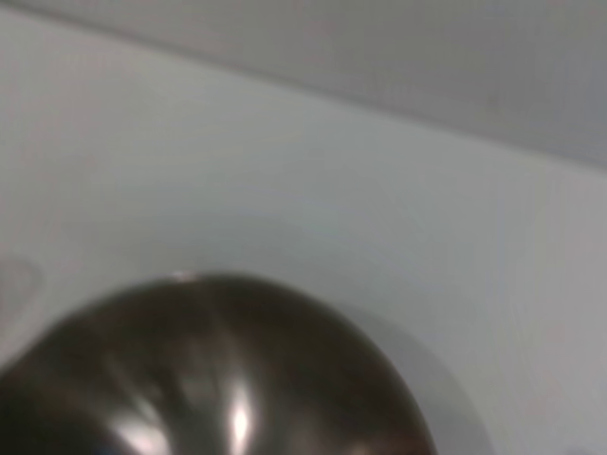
the bowl located at 210,378 camera distance:
31 centimeters
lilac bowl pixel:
Can't see any lilac bowl
